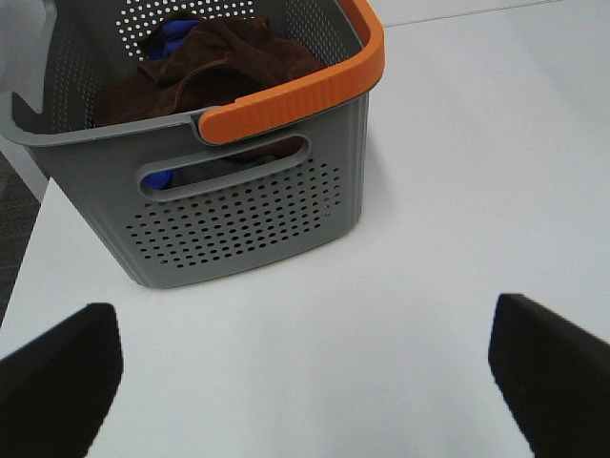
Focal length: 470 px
> From where the camera stands, is the spot at pixel (152, 327) or the spot at pixel (14, 360) closer?
spot at pixel (14, 360)
> What's the depth of the spot at pixel (388, 126) in this frame, in meters? A rough figure will do. Just the number.
0.56
> Need the camera-distance difference: the spot at pixel (282, 21) minus the spot at pixel (344, 289). I need it in meters. A rough figure will do. Just the number.
0.19
> Estimate the distance between the camera and the spot at pixel (56, 175). I need it in meters. A rough figure will do. Just the number.
0.31
